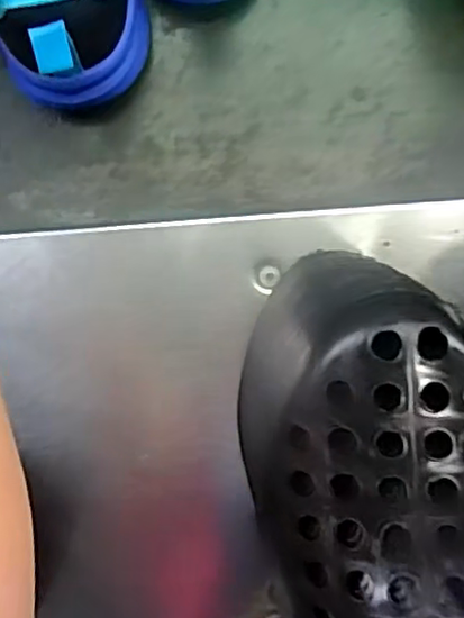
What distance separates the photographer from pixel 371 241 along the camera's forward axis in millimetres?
381

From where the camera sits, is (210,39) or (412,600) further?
(210,39)

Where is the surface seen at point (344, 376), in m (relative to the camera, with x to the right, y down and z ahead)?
(0.038, 0.022, 0.254)

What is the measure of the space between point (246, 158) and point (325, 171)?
0.145 ft

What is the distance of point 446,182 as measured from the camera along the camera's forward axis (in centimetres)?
39.7

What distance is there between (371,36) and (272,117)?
0.070 metres

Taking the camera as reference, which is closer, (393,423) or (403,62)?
(393,423)

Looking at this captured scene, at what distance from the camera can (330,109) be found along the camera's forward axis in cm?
39.9

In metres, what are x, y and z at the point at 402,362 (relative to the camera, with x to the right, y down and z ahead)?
(0.056, 0.017, 0.248)

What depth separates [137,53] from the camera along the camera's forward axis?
1.239 feet

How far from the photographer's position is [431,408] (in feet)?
0.825

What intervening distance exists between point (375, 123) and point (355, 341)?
189 mm

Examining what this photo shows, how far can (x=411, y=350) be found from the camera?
248mm

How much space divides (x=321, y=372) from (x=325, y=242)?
141 millimetres

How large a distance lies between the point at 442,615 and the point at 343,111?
10.17 inches

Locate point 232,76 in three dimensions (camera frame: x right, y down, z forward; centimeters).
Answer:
(-0.1, -13.2, 39.8)

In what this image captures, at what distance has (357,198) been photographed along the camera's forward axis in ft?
1.317

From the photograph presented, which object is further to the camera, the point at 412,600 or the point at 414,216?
the point at 414,216

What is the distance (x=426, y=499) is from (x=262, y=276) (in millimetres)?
165

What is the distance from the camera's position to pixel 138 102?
1.328ft

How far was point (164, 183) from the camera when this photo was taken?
0.405 metres
